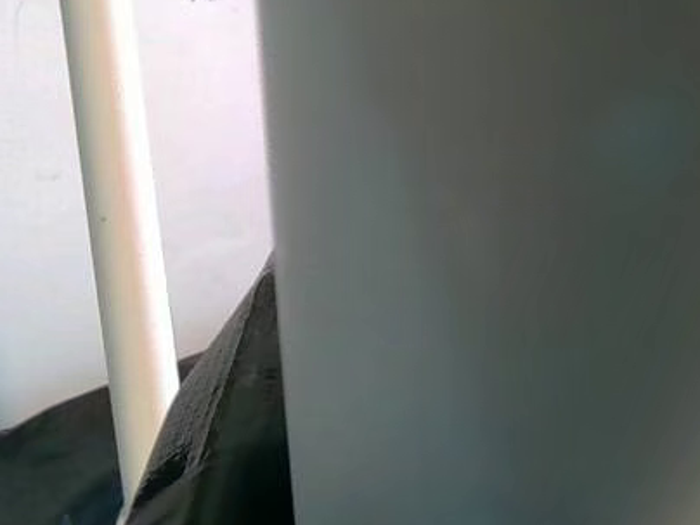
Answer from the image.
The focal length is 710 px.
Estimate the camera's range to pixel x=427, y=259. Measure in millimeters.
49 mm.
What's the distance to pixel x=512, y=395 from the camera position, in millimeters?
51 mm.
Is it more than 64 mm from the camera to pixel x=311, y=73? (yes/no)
No.
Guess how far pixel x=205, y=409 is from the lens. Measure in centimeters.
6.9 cm.
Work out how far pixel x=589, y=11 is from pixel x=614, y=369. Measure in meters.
0.025 m.
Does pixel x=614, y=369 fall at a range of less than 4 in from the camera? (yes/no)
Yes.
